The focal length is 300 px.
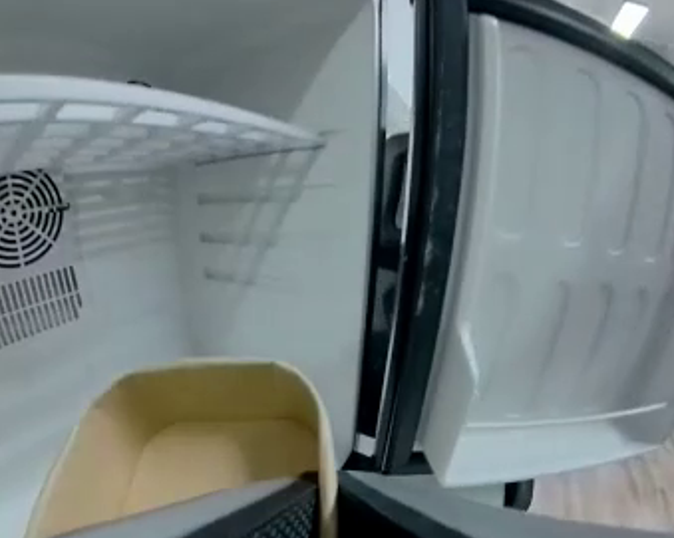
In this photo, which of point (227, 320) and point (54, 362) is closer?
point (54, 362)

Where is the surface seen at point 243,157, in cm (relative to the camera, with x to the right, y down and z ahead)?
(-8.3, -10.2, 26.4)

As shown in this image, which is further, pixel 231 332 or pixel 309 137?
pixel 231 332

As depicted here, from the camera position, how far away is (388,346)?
0.249 meters

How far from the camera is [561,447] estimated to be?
9.42 inches

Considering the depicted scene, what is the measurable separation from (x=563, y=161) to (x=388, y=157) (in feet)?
0.480

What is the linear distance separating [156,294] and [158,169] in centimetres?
13.0

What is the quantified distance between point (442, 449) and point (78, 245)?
1.203ft

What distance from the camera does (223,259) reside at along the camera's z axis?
0.303m

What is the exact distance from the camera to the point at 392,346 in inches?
9.57

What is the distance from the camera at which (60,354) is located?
201mm

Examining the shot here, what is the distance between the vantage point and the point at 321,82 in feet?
0.725

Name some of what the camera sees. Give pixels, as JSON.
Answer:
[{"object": "container", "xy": [177, 455]}]

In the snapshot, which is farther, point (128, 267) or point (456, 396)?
point (128, 267)

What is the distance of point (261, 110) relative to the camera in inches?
9.74

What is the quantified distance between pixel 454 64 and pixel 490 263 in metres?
0.149

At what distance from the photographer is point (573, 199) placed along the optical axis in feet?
0.723

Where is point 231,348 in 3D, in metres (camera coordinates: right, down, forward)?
(-0.123, 0.090, 0.328)
